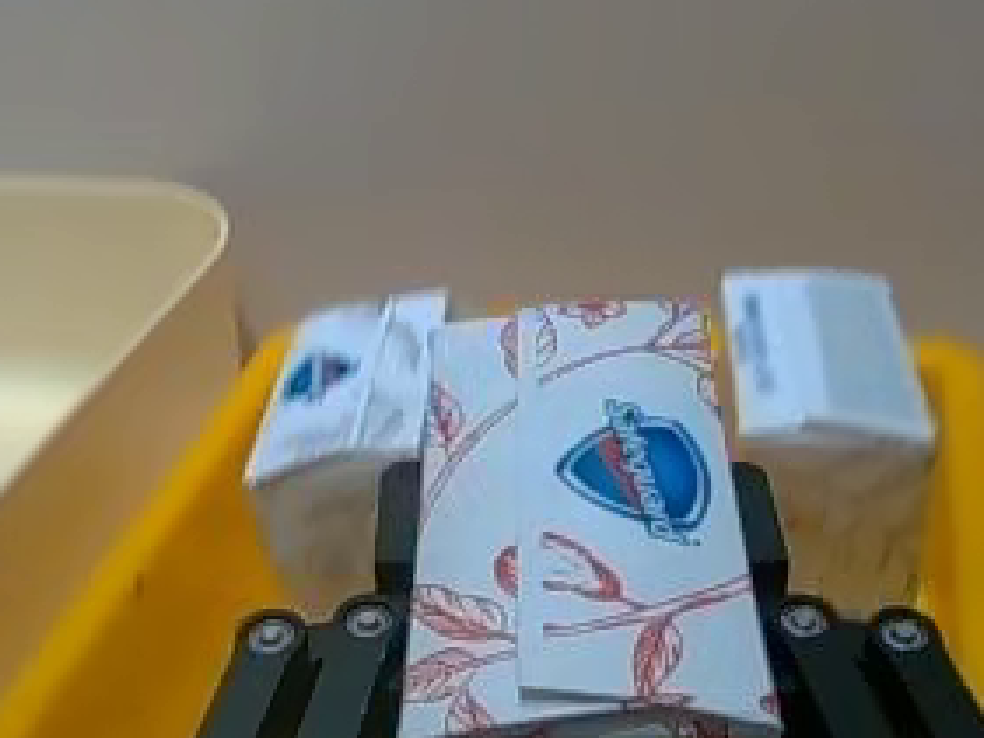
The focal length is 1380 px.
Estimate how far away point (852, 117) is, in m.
0.378
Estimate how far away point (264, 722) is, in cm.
13.9
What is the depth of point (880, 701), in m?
0.142
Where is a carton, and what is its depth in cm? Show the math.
Position in the image: (583, 613)
Edges: (419, 558), (741, 548)
Size in pixels = √((741 - 419)² + (558 - 548)²) = 322 px
True size ≈ 3.4 cm
Distance from the camera = focal length · true size / size in pixels = 1380 · 3.4 / 322 = 14.6 cm
